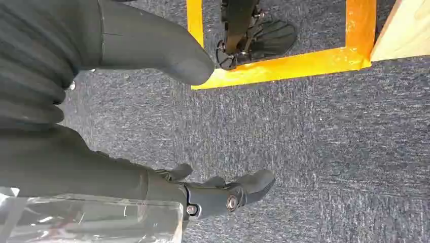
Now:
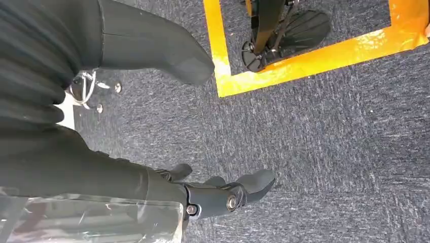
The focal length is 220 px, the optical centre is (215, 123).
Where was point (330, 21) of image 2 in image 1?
[297, 33]
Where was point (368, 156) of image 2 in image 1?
[313, 157]
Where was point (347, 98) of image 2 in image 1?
[302, 105]
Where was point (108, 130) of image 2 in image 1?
[80, 108]
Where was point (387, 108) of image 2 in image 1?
[333, 118]
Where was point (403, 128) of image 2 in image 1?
[343, 137]
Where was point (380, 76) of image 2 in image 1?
[331, 89]
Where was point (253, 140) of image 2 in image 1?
[218, 133]
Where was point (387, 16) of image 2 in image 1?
[343, 37]
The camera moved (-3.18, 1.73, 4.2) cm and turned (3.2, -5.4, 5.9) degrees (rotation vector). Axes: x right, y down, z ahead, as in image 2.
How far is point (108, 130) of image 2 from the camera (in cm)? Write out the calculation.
Match in image 1: (80, 108)
Lens distortion: small
Without the rotation = (80, 108) rotated by (-3.2, 5.4, -5.9) degrees = (107, 133)
Parallax in y = 133 - 130 = 3 px, too small to triangulate
Depth ≈ 108.5 cm
